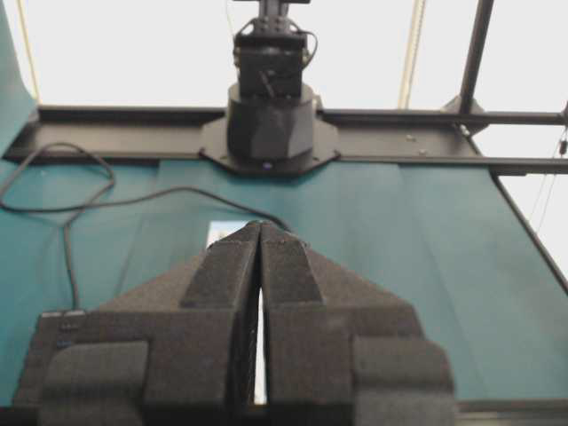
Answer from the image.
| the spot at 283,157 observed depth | 787 mm. |
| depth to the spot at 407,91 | 1124 mm. |
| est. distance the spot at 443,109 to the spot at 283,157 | 363 mm. |
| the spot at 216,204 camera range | 711 mm. |
